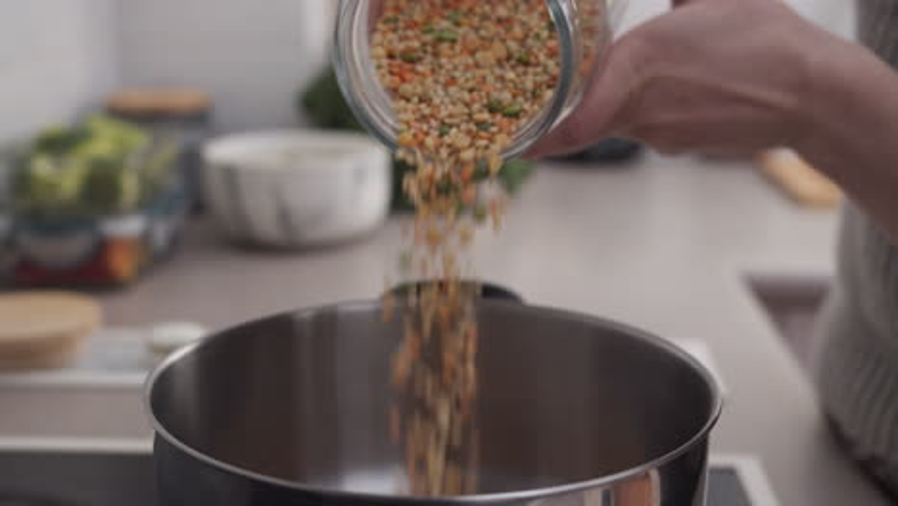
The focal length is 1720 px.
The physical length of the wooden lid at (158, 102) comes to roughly 0.1m.
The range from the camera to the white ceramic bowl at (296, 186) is 1.5m.
